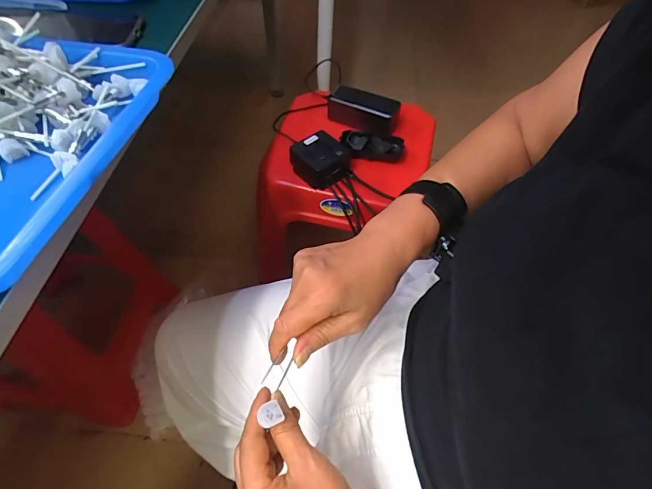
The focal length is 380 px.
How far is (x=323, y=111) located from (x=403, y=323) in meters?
0.52

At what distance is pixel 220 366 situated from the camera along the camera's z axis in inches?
18.04

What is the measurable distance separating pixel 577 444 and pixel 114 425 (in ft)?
3.09

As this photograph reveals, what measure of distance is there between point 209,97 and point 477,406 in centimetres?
135.2

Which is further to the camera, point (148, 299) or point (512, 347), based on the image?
point (148, 299)

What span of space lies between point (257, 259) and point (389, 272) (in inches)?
33.88

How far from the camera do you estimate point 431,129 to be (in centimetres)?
72.7

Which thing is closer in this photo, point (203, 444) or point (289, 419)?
point (289, 419)

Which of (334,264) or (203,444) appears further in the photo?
(203,444)

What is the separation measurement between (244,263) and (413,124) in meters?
0.64

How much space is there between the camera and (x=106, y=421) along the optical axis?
83.0cm

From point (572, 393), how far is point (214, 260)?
1026 millimetres

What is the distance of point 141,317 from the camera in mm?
1046

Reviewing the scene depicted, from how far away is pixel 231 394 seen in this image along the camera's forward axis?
45.3 centimetres

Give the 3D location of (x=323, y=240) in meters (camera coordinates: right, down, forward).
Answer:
(-0.009, -0.012, 1.128)

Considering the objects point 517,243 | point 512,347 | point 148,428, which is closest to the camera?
point 512,347

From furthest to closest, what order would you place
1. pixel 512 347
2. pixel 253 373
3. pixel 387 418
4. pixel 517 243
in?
pixel 253 373 → pixel 387 418 → pixel 517 243 → pixel 512 347

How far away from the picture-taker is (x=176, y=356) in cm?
49.3

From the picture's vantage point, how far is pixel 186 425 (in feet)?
1.64

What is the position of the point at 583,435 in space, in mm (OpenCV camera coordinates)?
(119, 88, 177)

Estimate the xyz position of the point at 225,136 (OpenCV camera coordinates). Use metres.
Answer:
(-0.387, -0.417, 1.475)

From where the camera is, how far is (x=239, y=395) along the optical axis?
0.45 meters

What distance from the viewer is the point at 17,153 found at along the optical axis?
0.973ft
